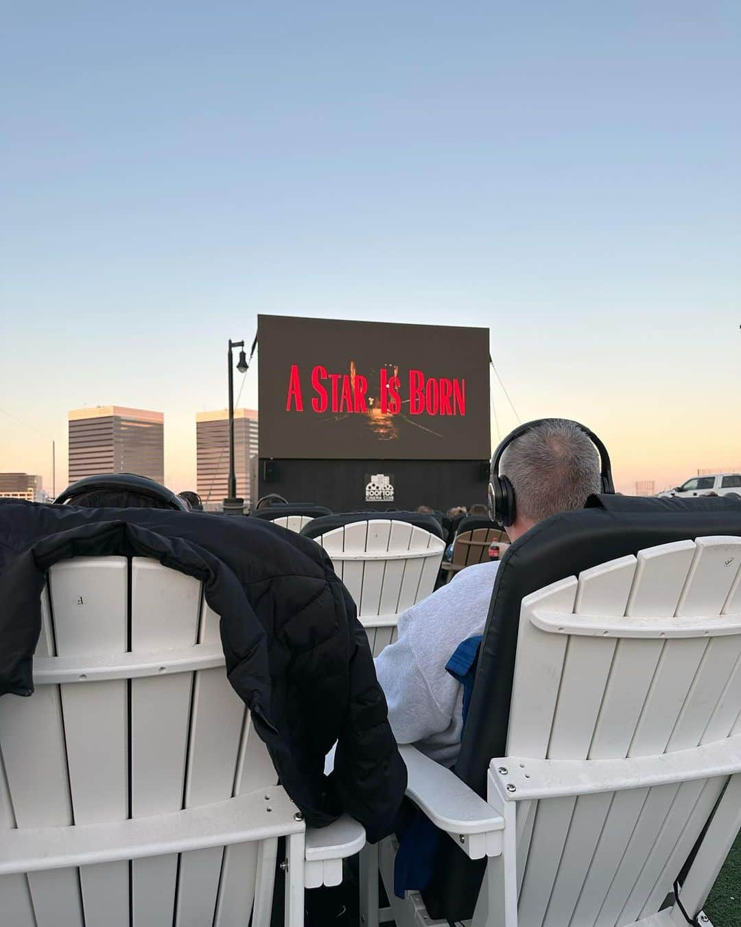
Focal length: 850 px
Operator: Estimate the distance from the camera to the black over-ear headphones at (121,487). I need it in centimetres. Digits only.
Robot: 147
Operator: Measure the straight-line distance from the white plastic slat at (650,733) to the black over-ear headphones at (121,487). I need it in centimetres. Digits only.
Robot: 96
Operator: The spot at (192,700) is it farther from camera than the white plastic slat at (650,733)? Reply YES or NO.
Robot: NO
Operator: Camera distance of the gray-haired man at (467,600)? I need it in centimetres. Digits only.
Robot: 147
